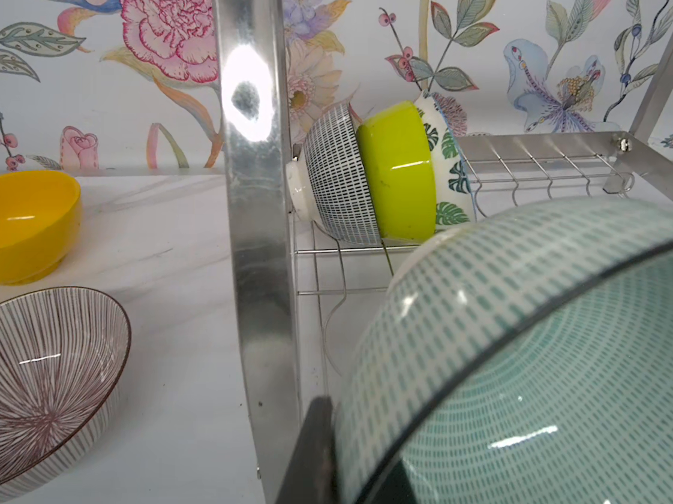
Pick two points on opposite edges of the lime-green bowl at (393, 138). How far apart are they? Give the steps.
Actual span ≈ 4.7 cm
Edges: (368, 182), (432, 167)
Span in pixels = √((432 − 368)² + (182 − 167)²) = 66 px
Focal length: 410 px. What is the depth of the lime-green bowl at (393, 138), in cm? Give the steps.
Distance = focal length × actual span / span in pixels = 410 × 4.7 / 66 = 29.2 cm
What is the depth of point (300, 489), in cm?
6.7
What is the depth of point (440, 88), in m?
0.51
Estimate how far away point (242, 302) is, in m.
0.14
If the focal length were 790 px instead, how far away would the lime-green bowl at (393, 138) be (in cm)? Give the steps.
Distance = focal length × actual span / span in pixels = 790 × 4.7 / 66 = 56.3 cm
